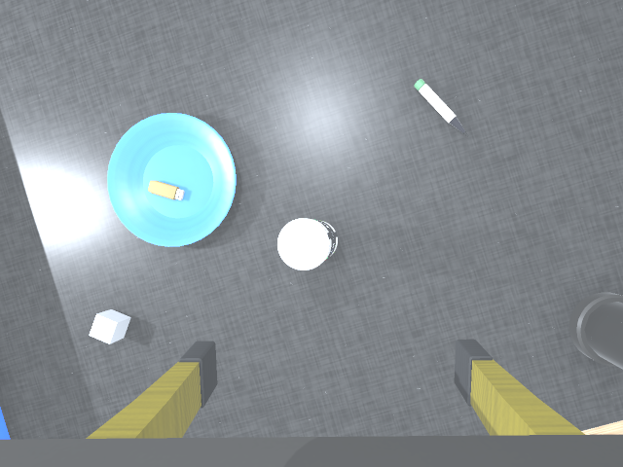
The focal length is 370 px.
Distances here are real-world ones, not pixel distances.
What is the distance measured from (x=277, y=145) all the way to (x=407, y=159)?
0.177 meters

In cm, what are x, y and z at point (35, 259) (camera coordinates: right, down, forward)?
(-39.7, 3.8, 56.0)

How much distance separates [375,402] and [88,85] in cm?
59.9

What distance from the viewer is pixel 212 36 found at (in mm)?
516

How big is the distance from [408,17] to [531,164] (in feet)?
0.834

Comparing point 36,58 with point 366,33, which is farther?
point 36,58

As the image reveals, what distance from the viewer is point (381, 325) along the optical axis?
1.601ft

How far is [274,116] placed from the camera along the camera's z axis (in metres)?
0.505

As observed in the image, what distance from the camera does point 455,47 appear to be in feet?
1.538

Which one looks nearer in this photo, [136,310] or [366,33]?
[366,33]

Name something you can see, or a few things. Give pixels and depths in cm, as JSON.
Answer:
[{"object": "plate", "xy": [173, 163], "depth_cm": 52.3}, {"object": "marker", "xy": [438, 105], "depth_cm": 46.1}, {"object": "block", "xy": [109, 326], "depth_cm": 51.0}, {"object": "plug", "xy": [165, 190], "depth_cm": 51.5}, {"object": "can", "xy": [307, 243], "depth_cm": 36.6}]

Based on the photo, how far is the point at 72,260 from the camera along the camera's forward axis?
1.810ft

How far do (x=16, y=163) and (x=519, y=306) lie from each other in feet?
2.406

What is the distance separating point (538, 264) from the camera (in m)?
0.457

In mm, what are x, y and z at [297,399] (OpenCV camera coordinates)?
(-17, 229, 506)

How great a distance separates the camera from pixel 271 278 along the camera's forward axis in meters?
0.509

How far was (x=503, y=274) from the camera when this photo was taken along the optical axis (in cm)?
46.3

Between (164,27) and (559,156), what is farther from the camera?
(164,27)
